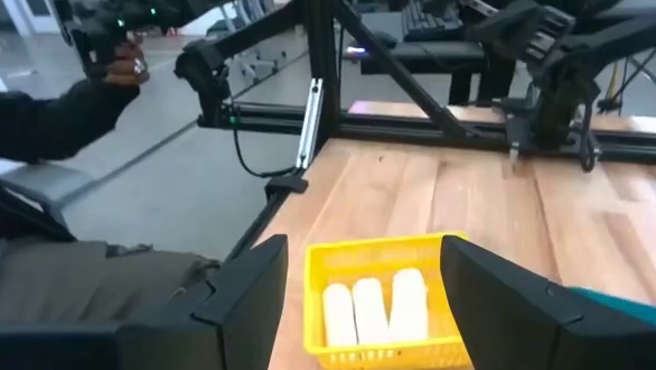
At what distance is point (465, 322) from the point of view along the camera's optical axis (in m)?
0.091

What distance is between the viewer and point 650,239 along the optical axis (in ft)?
1.295

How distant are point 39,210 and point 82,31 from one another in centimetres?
49.8

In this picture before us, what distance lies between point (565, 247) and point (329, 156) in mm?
356

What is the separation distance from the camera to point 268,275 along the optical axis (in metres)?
0.081

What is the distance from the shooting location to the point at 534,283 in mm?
73

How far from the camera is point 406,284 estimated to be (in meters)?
0.332

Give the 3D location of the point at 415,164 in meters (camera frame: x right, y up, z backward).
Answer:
(0.137, 0.032, -0.564)

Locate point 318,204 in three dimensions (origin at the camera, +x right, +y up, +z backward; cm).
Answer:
(-1.3, -2.7, -49.7)

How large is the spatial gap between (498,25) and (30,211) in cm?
90.8

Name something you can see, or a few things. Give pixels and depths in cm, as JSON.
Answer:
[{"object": "controller", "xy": [104, 33], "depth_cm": 49.3}, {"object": "yellow basket", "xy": [317, 276], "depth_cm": 33.9}]

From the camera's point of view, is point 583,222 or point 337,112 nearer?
point 583,222

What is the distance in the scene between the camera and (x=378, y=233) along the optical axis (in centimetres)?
43.9

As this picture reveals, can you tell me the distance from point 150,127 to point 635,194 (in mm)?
2990

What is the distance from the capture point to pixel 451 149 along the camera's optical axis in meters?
0.591

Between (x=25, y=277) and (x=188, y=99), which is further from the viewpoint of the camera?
(x=188, y=99)

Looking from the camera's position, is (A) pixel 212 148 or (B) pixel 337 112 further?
(A) pixel 212 148

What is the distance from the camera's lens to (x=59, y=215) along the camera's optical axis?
828mm
